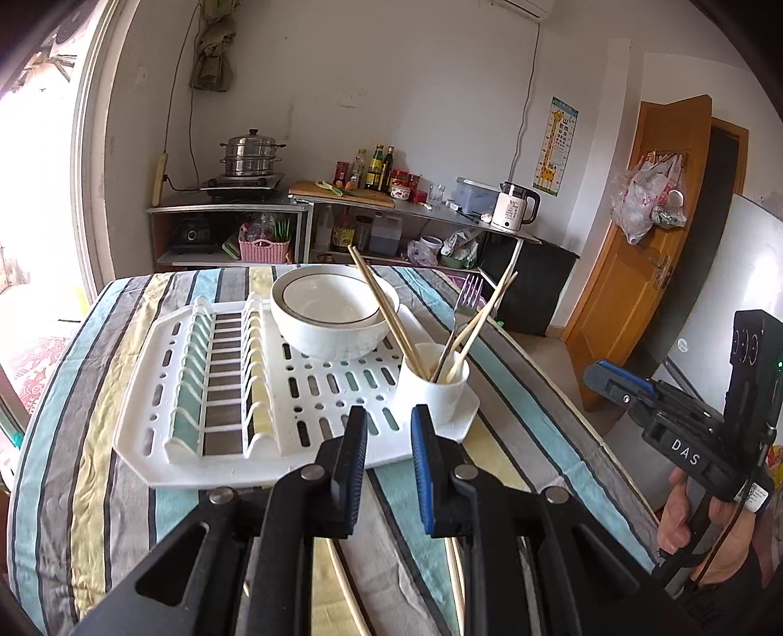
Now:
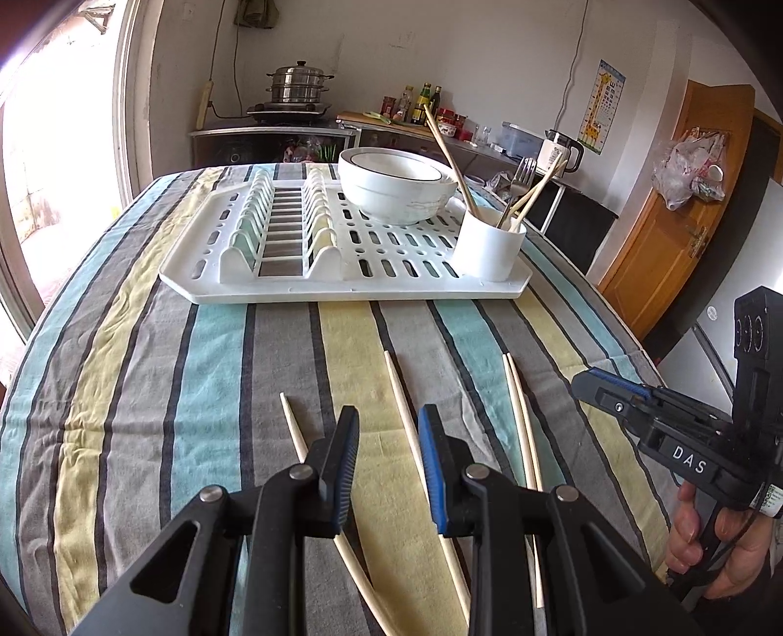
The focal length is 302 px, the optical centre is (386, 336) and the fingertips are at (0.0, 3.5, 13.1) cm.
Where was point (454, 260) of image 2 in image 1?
[395, 405]
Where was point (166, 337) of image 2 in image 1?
[134, 516]
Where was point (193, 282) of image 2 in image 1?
[146, 460]
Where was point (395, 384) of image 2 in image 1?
[336, 564]
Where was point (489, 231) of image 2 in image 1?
[427, 385]
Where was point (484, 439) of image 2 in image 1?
[419, 600]
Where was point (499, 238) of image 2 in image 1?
[439, 388]
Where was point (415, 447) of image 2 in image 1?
[356, 615]
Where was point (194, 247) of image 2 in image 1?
[141, 408]
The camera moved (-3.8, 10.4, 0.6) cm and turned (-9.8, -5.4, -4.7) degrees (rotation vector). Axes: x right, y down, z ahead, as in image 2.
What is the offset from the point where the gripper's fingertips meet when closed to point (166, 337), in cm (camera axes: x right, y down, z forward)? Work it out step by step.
Match in image 1: (134, 516)
Lens distortion: too large to triangulate
Depth ≈ 18.4 cm
Right of the camera ≈ -16.7 cm
Down from the camera ≈ 0.1 cm
Offset = (right, down, depth) - fingertips = (-16.7, 0.1, 18.4) - (0.0, 3.5, 13.1) = (-16.7, -3.4, 5.3) cm
Is that point where the fingertips would close? no
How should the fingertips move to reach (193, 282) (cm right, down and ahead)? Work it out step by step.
Match in image 1: (146, 460)
Lens distortion: too large to triangulate
Depth ≈ 21.2 cm
Right of the camera ≈ -16.2 cm
Down from the camera ≈ -4.6 cm
Offset = (right, down, depth) - fingertips = (-16.2, -4.6, 21.2) - (0.0, 3.5, 13.1) = (-16.2, -8.1, 8.1) cm
Is that point where the fingertips would close? no
